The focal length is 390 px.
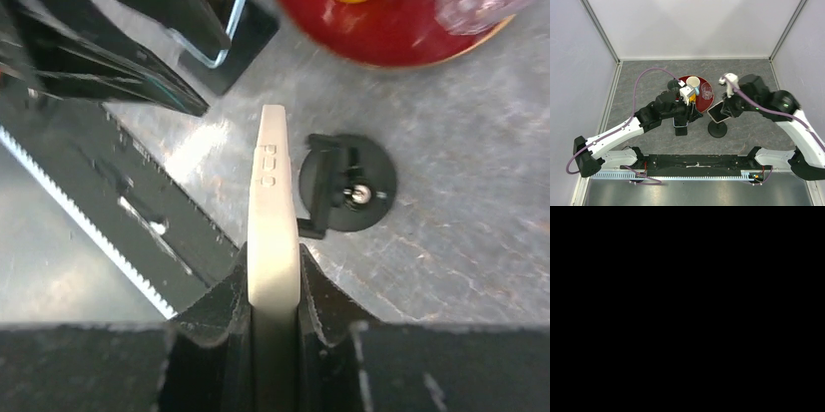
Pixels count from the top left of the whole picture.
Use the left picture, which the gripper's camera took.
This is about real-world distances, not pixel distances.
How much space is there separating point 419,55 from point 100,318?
50.5 cm

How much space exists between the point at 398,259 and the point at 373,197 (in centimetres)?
8.0

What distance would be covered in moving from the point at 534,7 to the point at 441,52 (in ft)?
0.358

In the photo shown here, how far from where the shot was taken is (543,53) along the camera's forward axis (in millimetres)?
412

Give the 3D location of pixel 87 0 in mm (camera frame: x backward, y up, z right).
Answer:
(-147, 79, -71)

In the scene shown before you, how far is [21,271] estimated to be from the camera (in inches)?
20.41

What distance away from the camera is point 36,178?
503 mm

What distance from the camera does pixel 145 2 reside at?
0.672 ft

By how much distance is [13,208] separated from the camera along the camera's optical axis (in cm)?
51.3

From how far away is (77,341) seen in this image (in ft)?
0.114

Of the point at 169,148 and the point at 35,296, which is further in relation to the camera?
the point at 35,296

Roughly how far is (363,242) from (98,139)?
0.350 m

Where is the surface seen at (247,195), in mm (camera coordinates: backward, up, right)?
(-471, 13, -33)

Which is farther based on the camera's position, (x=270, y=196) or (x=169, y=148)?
(x=169, y=148)

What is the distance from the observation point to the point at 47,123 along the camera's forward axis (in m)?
0.495

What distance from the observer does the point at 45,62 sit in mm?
173

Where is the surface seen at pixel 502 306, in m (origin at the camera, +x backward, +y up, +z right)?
(-0.443, -0.116, 0.262)

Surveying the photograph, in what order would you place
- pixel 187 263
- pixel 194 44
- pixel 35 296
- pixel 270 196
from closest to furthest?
pixel 270 196
pixel 194 44
pixel 187 263
pixel 35 296

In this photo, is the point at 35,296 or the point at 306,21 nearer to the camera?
the point at 306,21

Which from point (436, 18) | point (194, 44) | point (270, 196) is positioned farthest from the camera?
point (436, 18)

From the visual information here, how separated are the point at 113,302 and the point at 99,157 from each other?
186mm

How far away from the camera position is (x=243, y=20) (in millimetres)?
446

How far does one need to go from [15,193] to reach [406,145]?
1.625 ft
